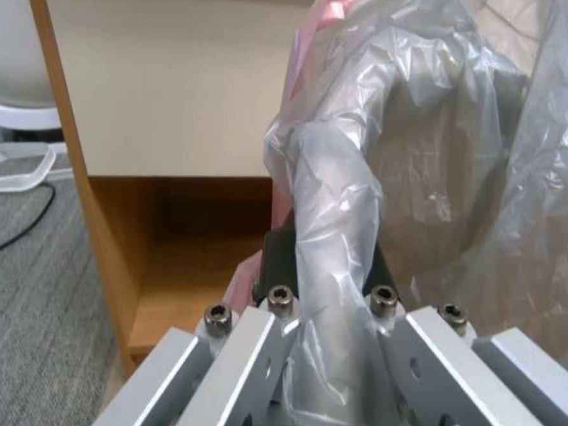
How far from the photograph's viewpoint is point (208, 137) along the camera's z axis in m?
0.318

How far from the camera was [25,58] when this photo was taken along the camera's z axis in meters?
0.771

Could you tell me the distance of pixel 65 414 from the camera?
433 mm

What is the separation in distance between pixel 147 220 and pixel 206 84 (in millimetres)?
300

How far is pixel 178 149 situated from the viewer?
320 millimetres

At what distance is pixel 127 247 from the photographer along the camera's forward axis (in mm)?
434

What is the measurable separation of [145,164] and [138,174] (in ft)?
0.039

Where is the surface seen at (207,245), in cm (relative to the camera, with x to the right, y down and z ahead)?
(-14.3, 4.6, 58.2)

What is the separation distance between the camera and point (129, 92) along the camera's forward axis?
0.287 m

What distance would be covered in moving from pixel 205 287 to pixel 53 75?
1.028 ft

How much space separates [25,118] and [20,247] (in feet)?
1.129

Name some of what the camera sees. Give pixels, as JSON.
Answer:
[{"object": "garbage bag", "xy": [336, 198]}]

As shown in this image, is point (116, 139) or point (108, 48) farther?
point (116, 139)

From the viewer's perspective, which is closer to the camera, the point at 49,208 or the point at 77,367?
the point at 77,367

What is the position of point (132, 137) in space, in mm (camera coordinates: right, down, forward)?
(-149, -56, 307)

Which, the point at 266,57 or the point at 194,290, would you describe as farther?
the point at 194,290

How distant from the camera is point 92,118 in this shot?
293 mm

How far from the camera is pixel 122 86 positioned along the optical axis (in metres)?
0.284
